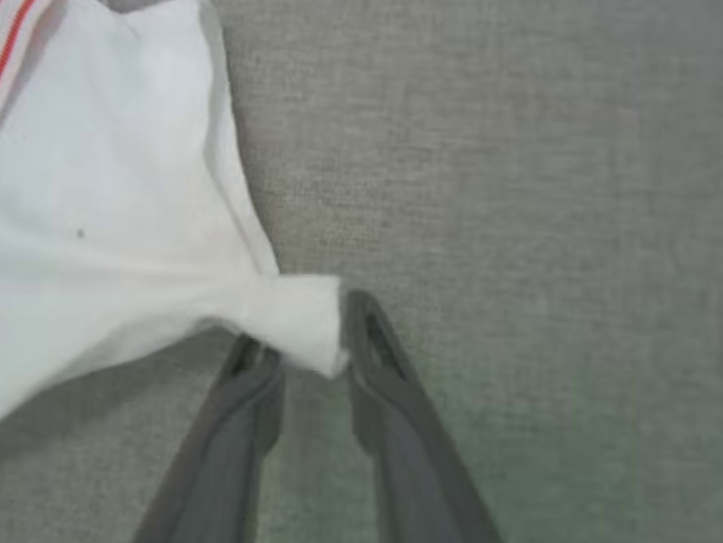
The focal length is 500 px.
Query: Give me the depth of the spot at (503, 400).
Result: about 12.2 cm
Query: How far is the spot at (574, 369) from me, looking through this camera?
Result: about 12.3 cm
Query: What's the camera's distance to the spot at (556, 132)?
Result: about 13.6 cm
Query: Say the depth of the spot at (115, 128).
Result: about 13.5 cm
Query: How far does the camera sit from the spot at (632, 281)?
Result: about 12.7 cm
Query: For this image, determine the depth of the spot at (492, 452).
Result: about 12.0 cm
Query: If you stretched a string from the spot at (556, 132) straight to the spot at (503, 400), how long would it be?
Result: about 7.2 cm
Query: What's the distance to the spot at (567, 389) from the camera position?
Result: about 12.2 cm
